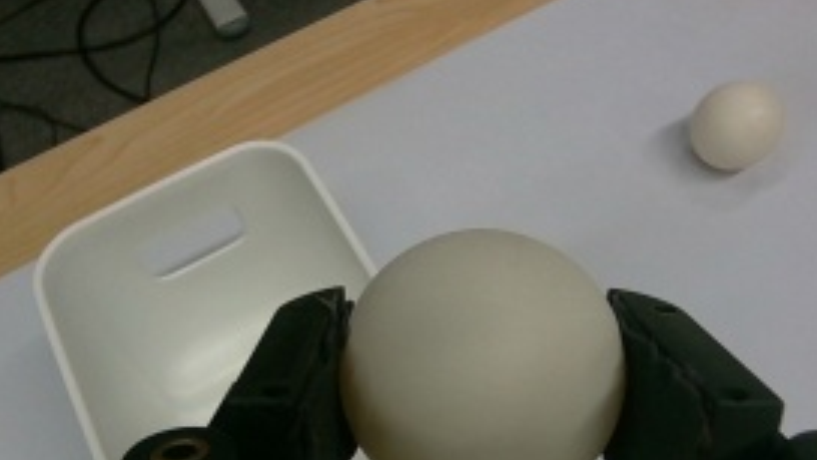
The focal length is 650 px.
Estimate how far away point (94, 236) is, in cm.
22.3
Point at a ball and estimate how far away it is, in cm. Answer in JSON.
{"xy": [740, 115], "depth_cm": 28.9}
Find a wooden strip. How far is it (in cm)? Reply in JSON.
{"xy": [283, 85], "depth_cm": 40.4}
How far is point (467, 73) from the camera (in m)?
0.364
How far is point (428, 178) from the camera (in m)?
0.333
